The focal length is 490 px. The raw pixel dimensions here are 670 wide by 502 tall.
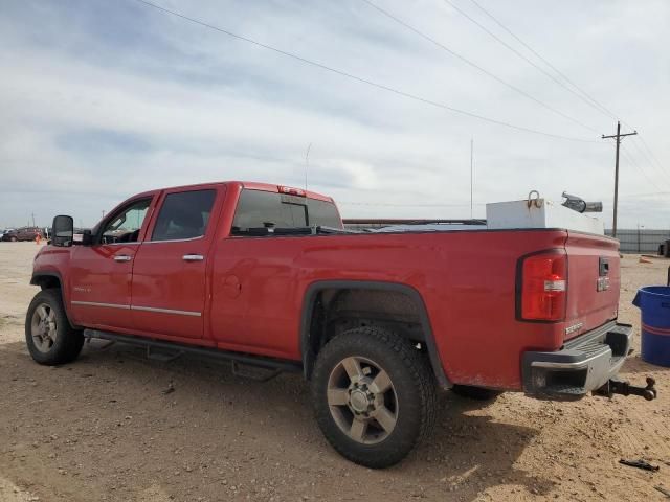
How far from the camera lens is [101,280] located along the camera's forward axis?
502 centimetres

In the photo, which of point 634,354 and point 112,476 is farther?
point 634,354

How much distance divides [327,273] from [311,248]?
23 cm

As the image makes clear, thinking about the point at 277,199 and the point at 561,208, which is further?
the point at 277,199

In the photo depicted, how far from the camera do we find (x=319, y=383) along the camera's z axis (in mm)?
3355

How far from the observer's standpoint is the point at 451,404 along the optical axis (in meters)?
4.38

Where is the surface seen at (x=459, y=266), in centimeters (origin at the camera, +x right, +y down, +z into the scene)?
(72, 9, 283)

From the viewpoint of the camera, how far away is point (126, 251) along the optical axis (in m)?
4.81

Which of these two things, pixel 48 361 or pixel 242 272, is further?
pixel 48 361

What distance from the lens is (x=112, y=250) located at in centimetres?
497

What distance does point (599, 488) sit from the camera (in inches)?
116

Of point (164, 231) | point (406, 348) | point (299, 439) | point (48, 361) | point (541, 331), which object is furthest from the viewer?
point (48, 361)

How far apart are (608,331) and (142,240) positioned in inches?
160

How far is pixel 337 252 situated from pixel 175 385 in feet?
8.41

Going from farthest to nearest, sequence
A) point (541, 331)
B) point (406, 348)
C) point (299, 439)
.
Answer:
point (299, 439) → point (406, 348) → point (541, 331)

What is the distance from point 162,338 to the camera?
4.54 meters

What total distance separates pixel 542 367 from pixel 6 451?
11.6ft

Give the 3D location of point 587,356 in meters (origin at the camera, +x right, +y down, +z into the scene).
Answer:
(1.39, 0.58, 2.70)

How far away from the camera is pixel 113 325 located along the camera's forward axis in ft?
16.3

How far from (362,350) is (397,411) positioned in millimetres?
427

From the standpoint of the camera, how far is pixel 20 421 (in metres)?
3.90

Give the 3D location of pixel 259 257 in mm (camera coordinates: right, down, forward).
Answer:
(-578, 52, 3740)

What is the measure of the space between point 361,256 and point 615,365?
1.78 m
